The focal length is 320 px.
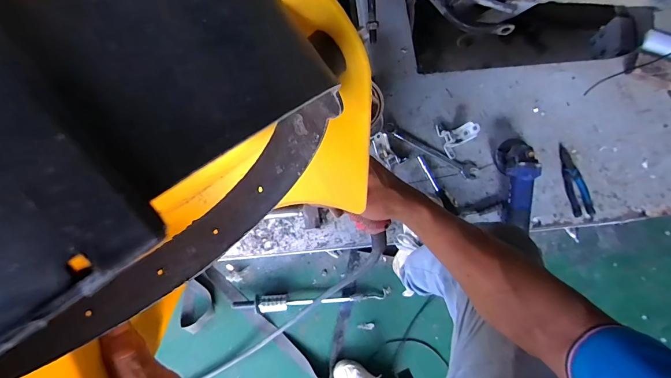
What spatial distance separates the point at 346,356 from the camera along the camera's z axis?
1.31m

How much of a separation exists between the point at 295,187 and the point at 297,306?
42.79 inches

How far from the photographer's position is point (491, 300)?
0.37 metres

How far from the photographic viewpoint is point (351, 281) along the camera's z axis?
4.489 feet

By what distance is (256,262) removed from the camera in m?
1.39

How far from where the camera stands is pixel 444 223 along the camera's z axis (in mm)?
369

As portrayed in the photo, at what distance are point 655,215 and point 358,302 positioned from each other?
99.7 cm

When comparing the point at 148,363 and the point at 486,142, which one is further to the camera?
the point at 486,142

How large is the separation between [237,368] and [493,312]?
1.24 meters

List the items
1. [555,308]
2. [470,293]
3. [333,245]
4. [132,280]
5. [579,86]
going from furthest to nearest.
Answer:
1. [579,86]
2. [333,245]
3. [470,293]
4. [555,308]
5. [132,280]

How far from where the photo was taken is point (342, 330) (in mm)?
1331

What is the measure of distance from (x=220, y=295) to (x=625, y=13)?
5.991 feet

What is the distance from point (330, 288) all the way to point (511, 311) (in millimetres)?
1045

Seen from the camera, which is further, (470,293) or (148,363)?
(470,293)

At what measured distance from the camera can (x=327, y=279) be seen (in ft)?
4.52

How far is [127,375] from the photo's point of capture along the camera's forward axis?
222 mm

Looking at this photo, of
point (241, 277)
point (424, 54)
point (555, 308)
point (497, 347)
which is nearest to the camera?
point (555, 308)

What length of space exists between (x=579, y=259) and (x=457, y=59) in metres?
1.05

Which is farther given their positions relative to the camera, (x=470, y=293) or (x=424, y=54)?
(x=424, y=54)

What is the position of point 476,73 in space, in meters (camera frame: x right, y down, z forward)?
(0.440, -0.363, 1.016)

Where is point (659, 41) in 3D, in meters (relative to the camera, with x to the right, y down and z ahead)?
(1.008, -0.460, 1.011)

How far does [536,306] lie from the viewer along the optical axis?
346mm

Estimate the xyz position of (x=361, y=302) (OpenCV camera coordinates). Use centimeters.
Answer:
(10.7, 47.1, 134.8)
